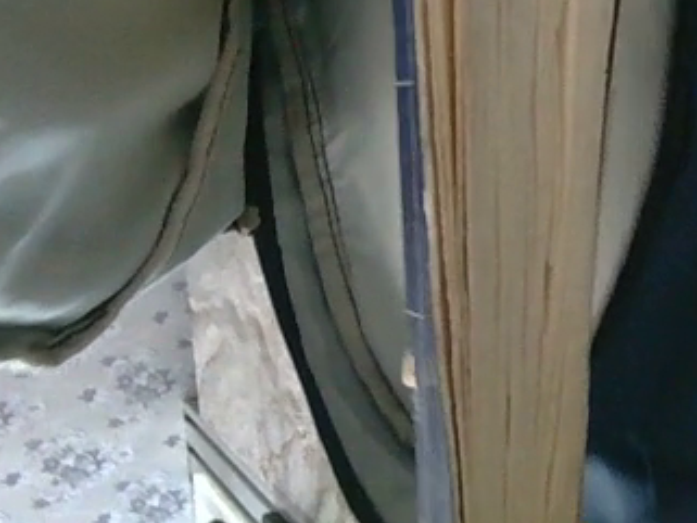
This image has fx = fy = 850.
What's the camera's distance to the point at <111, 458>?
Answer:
The point at <111, 458> is at a depth of 780 millimetres.
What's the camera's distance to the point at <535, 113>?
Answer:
The point at <535, 113> is at a depth of 60 millimetres.
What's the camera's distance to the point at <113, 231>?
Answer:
The point at <113, 231> is at a depth of 252 millimetres.
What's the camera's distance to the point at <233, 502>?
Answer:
The point at <233, 502> is at a depth of 708 millimetres.
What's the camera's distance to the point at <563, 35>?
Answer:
The point at <563, 35> is at a depth of 59 millimetres.
